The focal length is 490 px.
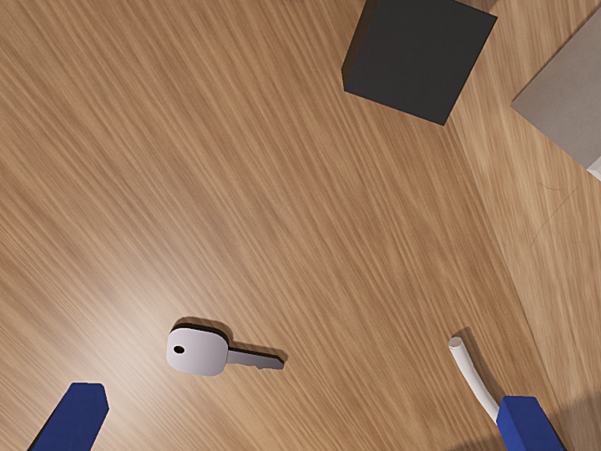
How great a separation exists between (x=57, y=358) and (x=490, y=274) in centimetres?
16.1

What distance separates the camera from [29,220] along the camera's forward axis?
15.7cm

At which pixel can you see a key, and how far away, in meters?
[210,352], 0.177 meters

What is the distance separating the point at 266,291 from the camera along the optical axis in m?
0.17

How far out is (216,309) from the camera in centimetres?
17.1

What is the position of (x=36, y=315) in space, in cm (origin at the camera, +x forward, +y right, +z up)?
(17.6, -9.5, -3.2)

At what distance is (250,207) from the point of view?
0.15 metres

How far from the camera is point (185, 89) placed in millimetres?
134

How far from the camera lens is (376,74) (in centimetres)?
10.6

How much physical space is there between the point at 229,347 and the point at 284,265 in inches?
1.63

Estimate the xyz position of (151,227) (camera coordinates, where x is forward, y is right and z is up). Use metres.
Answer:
(0.156, -0.048, -0.001)

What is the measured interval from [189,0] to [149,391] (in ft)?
0.47

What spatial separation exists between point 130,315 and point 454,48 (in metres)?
0.14

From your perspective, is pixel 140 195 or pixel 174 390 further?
pixel 174 390

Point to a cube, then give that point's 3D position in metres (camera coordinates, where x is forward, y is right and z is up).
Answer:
(415,54), at (0.104, 0.024, 0.036)

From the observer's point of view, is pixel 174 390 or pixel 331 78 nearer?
pixel 331 78

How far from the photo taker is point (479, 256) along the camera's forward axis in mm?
156

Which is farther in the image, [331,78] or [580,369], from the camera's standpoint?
[580,369]

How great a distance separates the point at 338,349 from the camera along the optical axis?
178 mm
